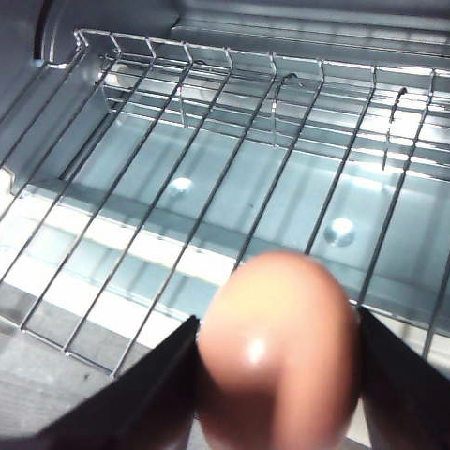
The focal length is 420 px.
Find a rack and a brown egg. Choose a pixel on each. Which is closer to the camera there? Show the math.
Rack: at (431, 126), depth ~ 25.0 cm
Brown egg: at (277, 341), depth ~ 9.1 cm
Compare the depths: 9.1 < 25.0
Answer: brown egg
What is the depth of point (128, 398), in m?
0.08
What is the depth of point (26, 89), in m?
0.24
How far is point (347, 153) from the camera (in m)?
0.22
